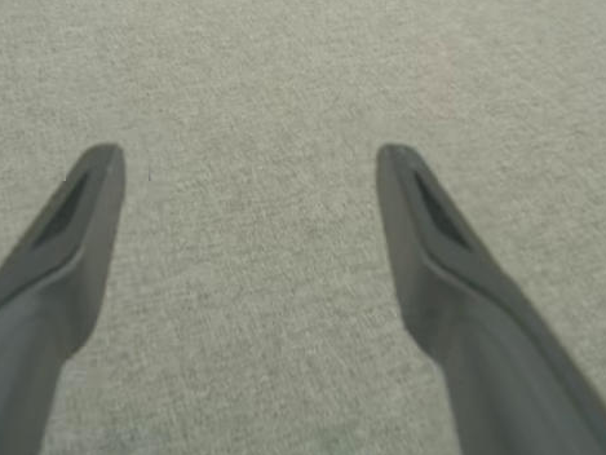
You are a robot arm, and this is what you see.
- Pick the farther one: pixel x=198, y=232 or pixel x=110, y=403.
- Pixel x=198, y=232
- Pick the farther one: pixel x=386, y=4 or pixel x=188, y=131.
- Pixel x=386, y=4
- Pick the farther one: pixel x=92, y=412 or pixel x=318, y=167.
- Pixel x=318, y=167
